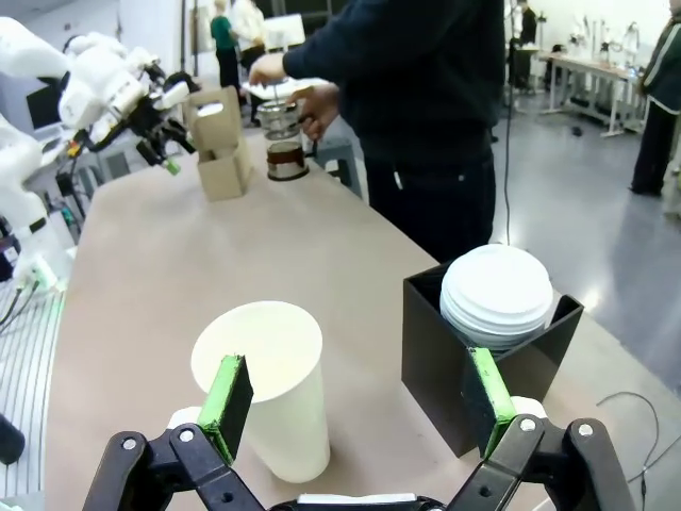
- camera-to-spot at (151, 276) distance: 609 mm
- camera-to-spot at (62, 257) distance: 872 mm
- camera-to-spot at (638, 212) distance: 2321 mm
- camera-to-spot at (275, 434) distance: 242 mm
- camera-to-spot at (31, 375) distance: 606 mm
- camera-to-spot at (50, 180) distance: 1979 mm
